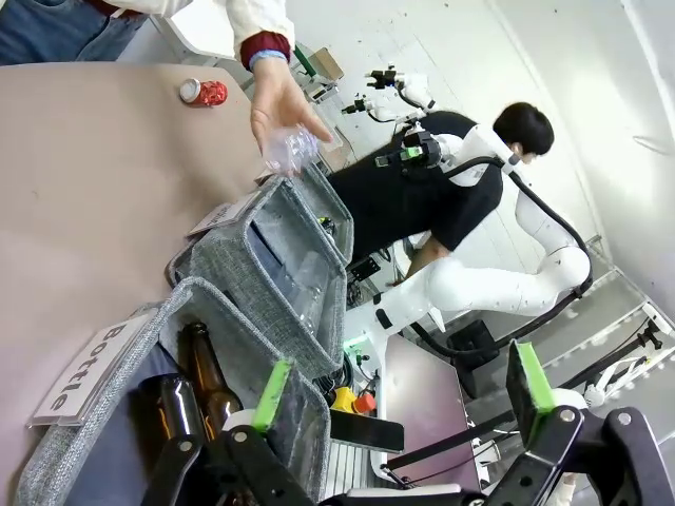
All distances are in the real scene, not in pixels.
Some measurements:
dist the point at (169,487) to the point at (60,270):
307 mm
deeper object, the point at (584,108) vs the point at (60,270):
the point at (584,108)
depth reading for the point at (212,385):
344 mm
